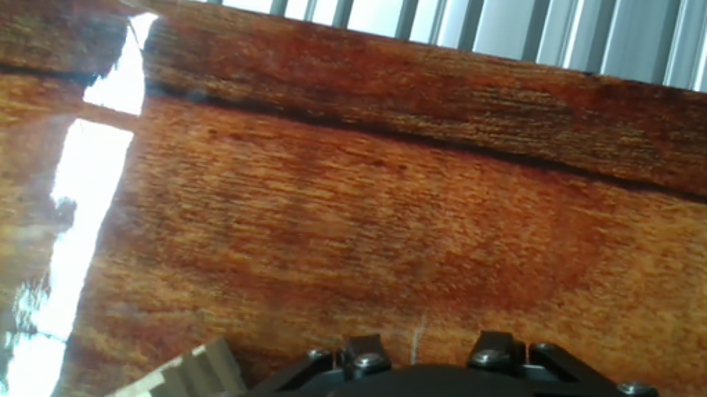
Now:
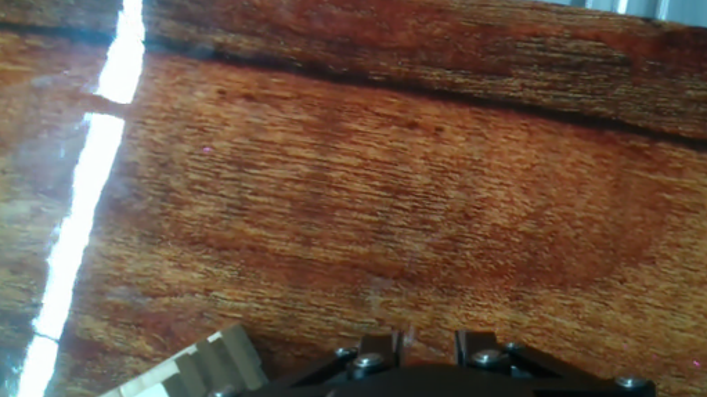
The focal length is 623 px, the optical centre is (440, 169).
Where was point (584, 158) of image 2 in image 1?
[529, 195]
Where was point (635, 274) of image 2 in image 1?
[572, 298]
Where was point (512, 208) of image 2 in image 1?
[465, 238]
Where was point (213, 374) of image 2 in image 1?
[196, 383]
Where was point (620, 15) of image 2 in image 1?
[564, 70]
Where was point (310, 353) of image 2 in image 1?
[284, 364]
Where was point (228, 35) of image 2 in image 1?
[220, 81]
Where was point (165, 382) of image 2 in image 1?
[152, 391]
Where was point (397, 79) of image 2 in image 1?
[367, 123]
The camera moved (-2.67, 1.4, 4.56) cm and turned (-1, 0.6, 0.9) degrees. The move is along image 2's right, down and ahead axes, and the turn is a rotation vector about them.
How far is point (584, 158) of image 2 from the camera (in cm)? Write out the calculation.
In image 1: (529, 195)
Lens distortion: small
Corrected for the turn = (529, 195) rotated by (1, -0.6, -0.9) degrees = (523, 183)
Parallax in x = 523 - 584 = -61 px
Pixels from centre = 523 - 440 = 83 px
Depth = (focal length · move right - pixels from centre · move ahead) / parallax = (623 · (-2.67) - 83 · 4.56) / (-61) = (-1663.41 - 378.48) / (-61) = -2041.89 / (-61) = 33.5 cm
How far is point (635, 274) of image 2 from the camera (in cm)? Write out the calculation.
In image 1: (572, 298)
Lens distortion: small
Corrected for the turn = (572, 298) rotated by (1, -0.6, -0.9) degrees = (567, 284)
Parallax in x = 567 - 635 = -68 px
Pixels from centre = 567 - 440 = 127 px
Depth = (focal length · move right - pixels from centre · move ahead) / parallax = (623 · (-2.67) - 127 · 4.56) / (-68) = (-1663.41 - 579.12) / (-68) = -2242.53 / (-68) = 33.0 cm
